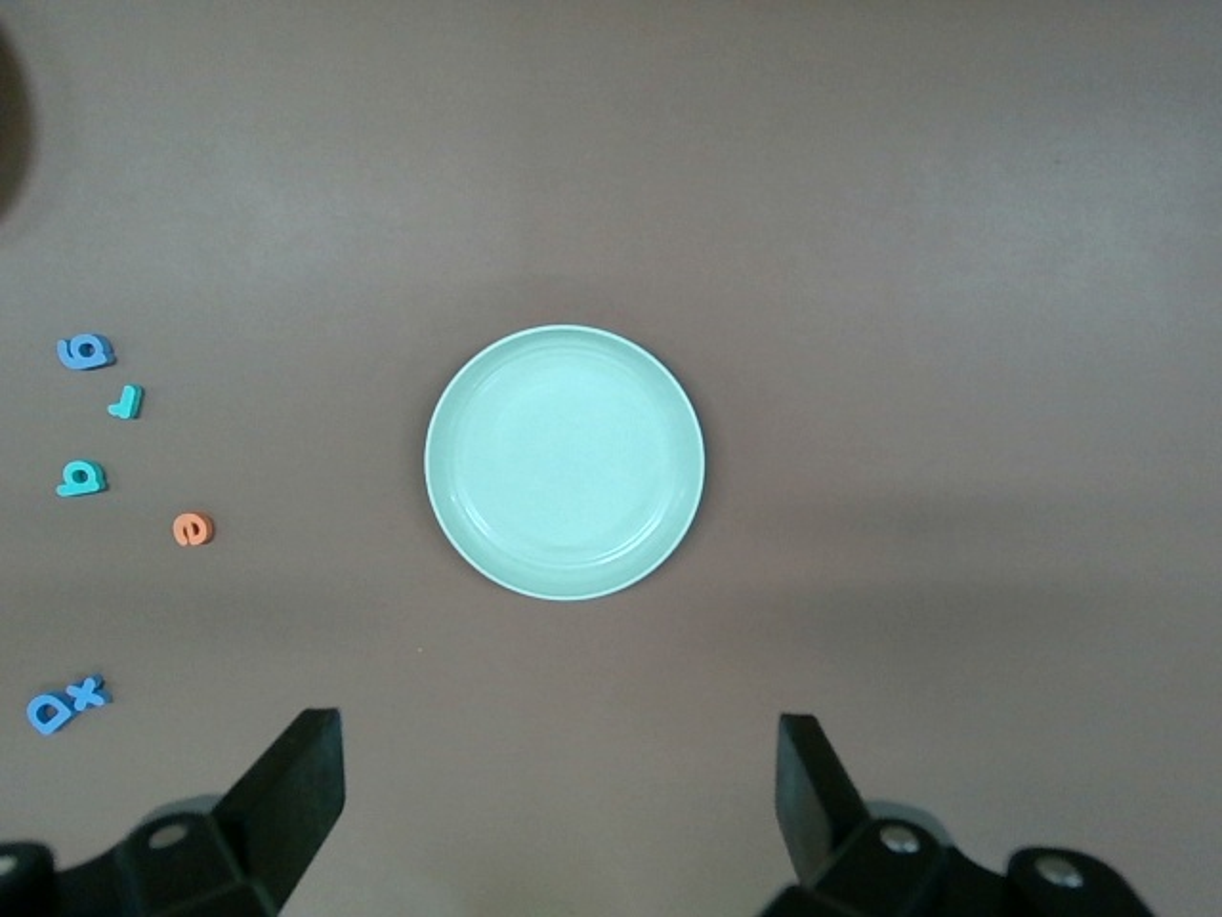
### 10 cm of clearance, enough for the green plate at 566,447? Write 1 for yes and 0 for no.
0

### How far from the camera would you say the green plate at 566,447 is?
The camera is 0.545 m from the green plate at 566,447.

